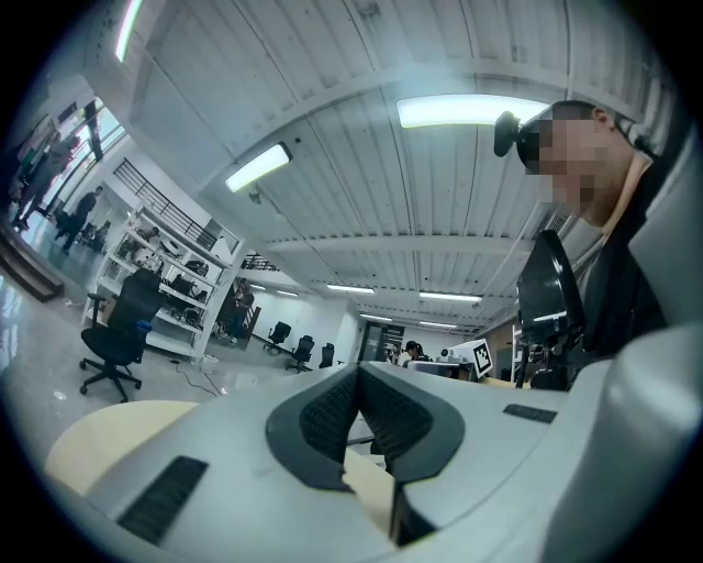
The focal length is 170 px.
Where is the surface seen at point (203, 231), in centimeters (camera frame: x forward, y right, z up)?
(592.5, -678.1, 216.7)

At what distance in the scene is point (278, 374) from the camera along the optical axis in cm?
359.6

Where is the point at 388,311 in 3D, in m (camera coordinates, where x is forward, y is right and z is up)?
(4.753, 1.053, -0.965)

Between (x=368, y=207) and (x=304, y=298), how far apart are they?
390.0 centimetres

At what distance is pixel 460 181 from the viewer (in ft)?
4.332

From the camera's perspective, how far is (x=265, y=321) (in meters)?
5.197

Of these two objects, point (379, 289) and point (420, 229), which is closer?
point (420, 229)

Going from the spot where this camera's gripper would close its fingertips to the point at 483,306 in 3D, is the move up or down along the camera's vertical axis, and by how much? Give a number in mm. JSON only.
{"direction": "down", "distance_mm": 627}

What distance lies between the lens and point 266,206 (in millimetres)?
2435

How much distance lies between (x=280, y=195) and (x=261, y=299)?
4.536 meters

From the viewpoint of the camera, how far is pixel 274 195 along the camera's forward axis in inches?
85.32

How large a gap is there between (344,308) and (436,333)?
277.3 cm

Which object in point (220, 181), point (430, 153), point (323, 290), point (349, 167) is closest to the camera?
point (430, 153)

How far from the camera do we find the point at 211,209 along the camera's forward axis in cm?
244.7

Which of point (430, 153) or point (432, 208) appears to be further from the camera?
point (432, 208)

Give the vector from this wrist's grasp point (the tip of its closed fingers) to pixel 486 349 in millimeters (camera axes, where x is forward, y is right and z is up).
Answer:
(168, 273, -95)

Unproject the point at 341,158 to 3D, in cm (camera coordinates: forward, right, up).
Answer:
(148.1, -11.6, 122.9)

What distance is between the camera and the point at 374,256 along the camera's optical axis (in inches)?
119.03

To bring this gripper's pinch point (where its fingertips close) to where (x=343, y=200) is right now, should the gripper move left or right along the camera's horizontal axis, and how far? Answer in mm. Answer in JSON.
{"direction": "left", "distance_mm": 125}

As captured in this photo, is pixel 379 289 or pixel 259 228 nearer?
pixel 259 228

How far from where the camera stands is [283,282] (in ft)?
16.645

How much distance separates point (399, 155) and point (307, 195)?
1292mm

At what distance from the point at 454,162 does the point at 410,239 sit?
3.848ft

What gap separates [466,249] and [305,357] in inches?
187.60

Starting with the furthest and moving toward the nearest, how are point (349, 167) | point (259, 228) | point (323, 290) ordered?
point (323, 290) → point (259, 228) → point (349, 167)

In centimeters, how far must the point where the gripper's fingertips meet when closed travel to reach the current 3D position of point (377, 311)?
485.0

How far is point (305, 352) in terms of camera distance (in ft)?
15.203
